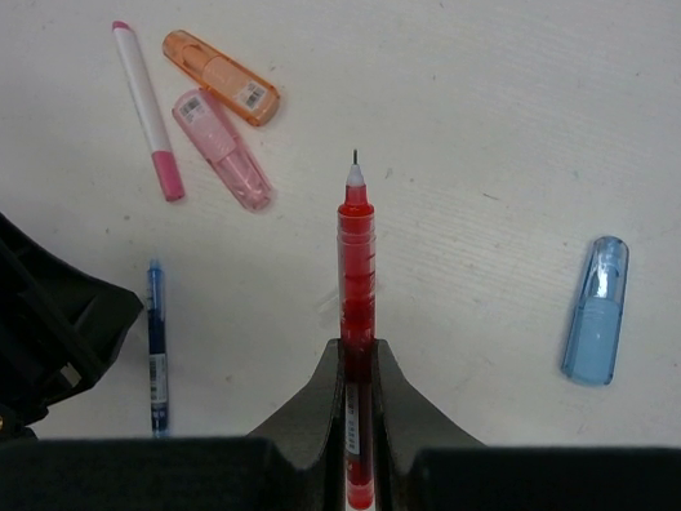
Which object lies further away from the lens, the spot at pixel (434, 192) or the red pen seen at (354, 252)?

spot at pixel (434, 192)

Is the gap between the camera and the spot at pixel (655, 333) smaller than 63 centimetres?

yep

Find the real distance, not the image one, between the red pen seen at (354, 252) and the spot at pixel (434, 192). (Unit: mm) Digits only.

195

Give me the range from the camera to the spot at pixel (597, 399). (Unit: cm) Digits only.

28.4

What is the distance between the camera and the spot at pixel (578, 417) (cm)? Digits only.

28.4

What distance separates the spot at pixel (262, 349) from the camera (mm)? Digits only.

313

